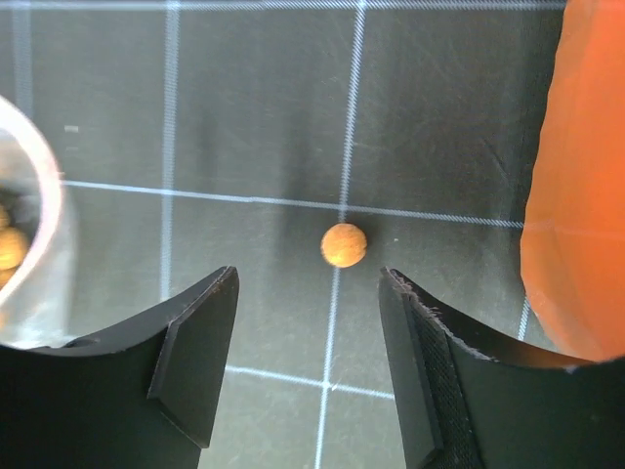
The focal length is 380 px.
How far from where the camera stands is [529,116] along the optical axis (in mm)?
193

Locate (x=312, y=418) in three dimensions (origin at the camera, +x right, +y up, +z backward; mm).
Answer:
(-1, -115, -236)

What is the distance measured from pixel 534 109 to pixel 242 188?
162 mm

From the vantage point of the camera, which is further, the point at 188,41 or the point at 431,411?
the point at 188,41

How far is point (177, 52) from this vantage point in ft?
0.731

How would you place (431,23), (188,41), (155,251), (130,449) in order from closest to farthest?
(130,449), (431,23), (188,41), (155,251)

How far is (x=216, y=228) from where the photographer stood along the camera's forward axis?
23.2cm

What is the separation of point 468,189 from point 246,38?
5.84 inches

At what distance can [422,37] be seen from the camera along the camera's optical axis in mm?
197

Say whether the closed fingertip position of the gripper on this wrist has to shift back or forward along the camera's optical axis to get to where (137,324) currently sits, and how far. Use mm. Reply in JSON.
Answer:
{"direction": "back", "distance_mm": 62}

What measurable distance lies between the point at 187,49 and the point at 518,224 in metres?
0.210

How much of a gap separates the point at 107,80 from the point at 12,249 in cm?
12.7

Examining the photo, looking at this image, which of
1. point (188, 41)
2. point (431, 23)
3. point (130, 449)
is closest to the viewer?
point (130, 449)

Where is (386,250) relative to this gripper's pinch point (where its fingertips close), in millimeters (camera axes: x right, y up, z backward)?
(43, 9, -65)

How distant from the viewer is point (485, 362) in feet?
0.198

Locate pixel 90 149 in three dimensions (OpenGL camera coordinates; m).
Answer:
(-0.143, 0.054, -0.242)

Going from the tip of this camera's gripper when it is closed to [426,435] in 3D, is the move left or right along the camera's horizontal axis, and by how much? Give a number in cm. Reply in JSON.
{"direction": "right", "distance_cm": 2.9}

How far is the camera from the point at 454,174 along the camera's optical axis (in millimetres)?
203

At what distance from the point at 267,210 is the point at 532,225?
14.3cm

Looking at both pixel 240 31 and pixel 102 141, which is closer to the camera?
pixel 240 31

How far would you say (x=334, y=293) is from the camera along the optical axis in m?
0.224

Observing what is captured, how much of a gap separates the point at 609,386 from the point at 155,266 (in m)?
0.243

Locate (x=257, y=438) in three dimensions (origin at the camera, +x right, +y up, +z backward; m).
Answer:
(-0.037, -0.132, -0.245)

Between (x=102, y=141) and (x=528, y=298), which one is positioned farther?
(x=102, y=141)

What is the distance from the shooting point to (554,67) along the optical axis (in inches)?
7.39

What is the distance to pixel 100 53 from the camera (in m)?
0.232

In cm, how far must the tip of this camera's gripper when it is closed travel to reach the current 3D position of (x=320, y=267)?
7.4
